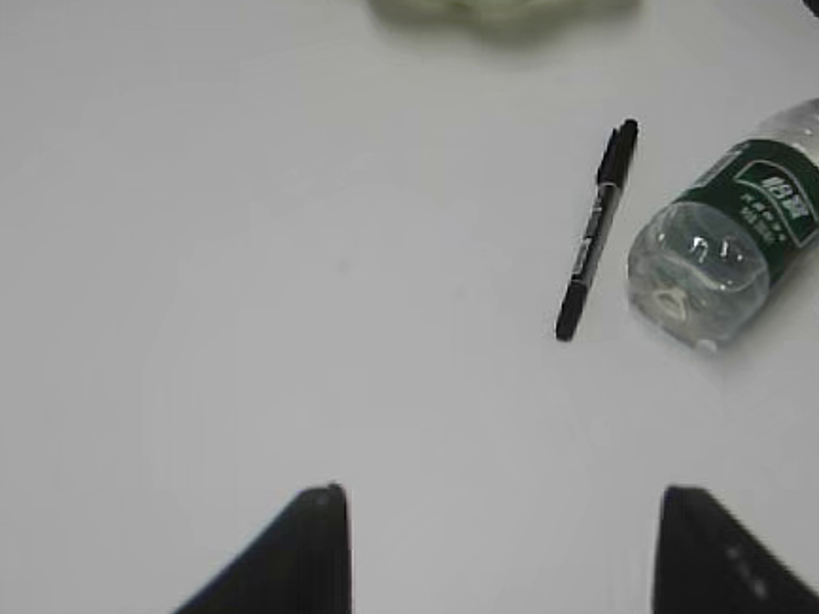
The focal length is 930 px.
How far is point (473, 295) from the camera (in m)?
0.426
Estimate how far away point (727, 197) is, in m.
0.388
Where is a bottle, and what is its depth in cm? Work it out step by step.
Location: (714, 254)
Opposite edges: (726, 155), (817, 243)
Apparent size = √((817 − 726)² + (243 − 155)²) = 127 px
True size ≈ 5.4 cm
Distance = focal length × true size / apparent size = 930 × 5.4 / 127 = 39.5 cm
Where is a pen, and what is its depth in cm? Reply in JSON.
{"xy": [613, 172], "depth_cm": 46.0}
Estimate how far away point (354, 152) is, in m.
0.478
